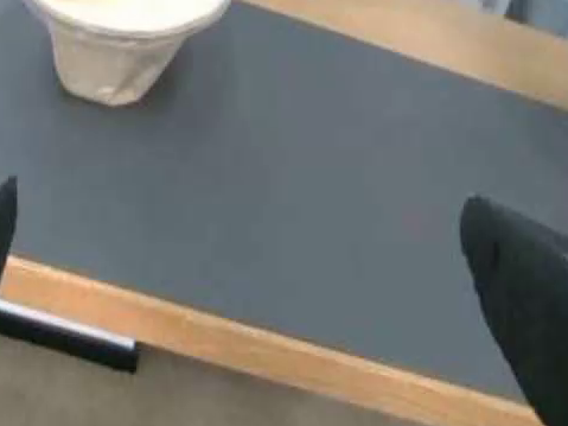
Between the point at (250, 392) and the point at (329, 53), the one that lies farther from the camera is the point at (250, 392).
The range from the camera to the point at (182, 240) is 33.4 cm.
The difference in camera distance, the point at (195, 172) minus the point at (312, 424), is -96.5 cm.
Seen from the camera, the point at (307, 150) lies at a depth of 45.1 cm.
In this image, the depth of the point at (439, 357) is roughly 34.7 cm.
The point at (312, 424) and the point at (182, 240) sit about 108.0 cm from each other.
